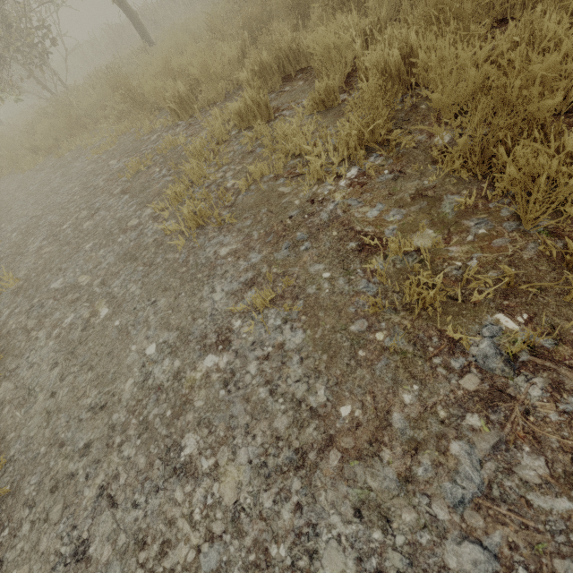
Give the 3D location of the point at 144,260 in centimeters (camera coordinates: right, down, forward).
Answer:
(-121, -22, 244)

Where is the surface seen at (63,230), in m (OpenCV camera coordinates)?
(-2.85, -0.71, 3.66)

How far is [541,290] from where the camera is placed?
113 cm

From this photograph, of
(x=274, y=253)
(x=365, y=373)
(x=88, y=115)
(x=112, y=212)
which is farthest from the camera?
(x=88, y=115)

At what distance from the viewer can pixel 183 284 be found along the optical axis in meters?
2.03

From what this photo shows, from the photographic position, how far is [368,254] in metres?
1.57

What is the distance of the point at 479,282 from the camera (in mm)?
1208

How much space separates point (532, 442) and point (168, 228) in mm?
2717

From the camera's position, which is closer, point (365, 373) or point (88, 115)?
point (365, 373)

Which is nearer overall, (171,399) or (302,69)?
(171,399)

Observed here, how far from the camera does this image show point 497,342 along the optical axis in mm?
1081

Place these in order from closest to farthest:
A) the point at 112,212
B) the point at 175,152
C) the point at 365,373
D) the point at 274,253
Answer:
the point at 365,373
the point at 274,253
the point at 112,212
the point at 175,152

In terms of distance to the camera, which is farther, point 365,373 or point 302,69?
point 302,69

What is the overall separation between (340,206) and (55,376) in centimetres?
223

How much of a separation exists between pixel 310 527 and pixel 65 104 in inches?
474

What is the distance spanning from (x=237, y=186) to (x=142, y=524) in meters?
2.37

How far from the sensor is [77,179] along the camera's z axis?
16.3 feet

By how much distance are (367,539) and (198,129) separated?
4.68m

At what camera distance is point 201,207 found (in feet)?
8.08

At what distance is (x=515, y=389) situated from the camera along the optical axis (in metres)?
0.98

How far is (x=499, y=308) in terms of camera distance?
115cm

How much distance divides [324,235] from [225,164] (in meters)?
1.80

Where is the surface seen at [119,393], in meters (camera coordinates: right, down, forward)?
(-0.95, 0.61, 1.63)
